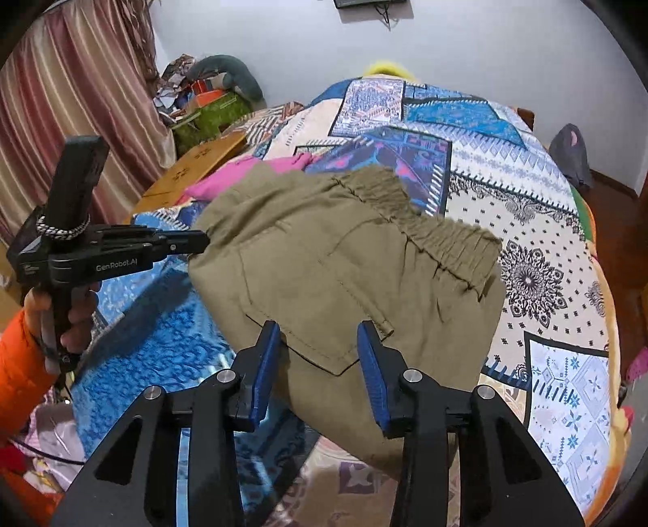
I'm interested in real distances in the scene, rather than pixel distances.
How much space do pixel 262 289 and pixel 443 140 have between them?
0.342m

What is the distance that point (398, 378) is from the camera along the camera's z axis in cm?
7.4

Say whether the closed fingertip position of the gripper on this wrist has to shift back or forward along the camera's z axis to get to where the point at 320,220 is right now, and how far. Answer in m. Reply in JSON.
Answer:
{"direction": "forward", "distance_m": 0.049}

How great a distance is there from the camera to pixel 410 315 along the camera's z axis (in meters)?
0.136

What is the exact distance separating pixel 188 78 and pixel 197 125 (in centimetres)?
48.3

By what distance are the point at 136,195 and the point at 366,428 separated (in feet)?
5.953

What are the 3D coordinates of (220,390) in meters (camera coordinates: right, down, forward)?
(-0.030, 0.037, 0.066)

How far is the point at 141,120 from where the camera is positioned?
1198mm

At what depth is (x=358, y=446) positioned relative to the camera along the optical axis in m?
0.090

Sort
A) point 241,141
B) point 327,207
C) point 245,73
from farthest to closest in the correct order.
point 245,73, point 241,141, point 327,207

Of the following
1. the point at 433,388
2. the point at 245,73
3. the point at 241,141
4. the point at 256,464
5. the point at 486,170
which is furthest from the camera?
the point at 245,73

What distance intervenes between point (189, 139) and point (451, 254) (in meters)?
1.829

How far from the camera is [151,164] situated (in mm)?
1355

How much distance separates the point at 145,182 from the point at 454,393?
6.205 ft

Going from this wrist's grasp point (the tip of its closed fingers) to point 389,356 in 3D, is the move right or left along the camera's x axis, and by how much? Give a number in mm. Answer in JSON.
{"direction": "right", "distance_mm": 26}

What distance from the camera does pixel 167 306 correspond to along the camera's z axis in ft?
0.600

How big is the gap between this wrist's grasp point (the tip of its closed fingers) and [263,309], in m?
0.036

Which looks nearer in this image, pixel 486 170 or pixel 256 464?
pixel 256 464

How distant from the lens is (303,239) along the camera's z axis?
168 mm

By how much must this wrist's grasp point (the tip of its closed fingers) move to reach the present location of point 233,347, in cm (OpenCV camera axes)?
(-4.8, 0.8, 0.2)

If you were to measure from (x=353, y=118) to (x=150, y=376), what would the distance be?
2.081 ft

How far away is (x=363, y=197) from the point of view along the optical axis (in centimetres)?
19.5

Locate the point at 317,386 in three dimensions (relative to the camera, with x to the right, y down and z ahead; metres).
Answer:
(0.000, 0.055, 0.110)

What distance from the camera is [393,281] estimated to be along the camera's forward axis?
14.9 cm

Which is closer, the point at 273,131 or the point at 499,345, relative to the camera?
the point at 499,345

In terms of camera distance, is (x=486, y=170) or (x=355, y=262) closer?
(x=355, y=262)

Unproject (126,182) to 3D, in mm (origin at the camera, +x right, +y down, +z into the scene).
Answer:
(-1251, -571, 1217)
